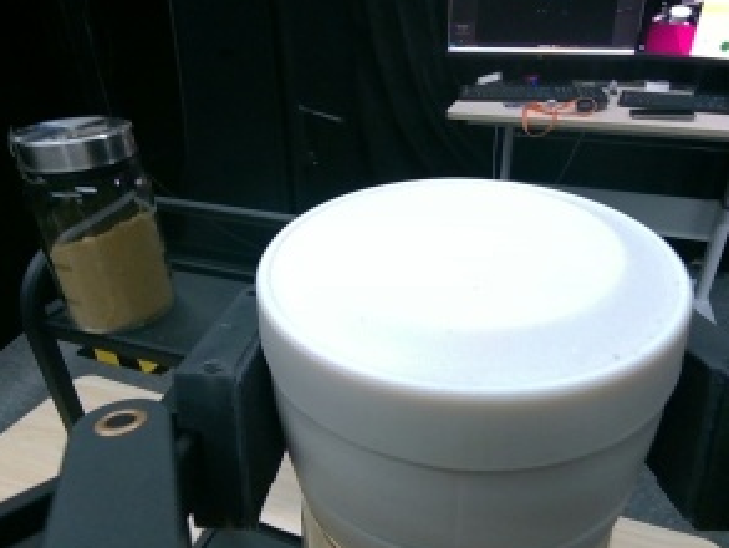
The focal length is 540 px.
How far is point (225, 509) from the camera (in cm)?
7.2
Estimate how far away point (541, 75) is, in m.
1.94
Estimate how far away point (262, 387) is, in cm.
7.5
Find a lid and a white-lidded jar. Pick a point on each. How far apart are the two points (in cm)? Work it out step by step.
Lid: at (70, 145), depth ≈ 24.7 cm
White-lidded jar: at (473, 302), depth ≈ 6.5 cm
Offset across the image ≈ 17.3 cm
Depth offset = 24.7 - 6.5 = 18.2 cm
Straight-line distance = √(offset across the image² + depth offset²) = √(17.3² + 18.2²) = 25.1 cm
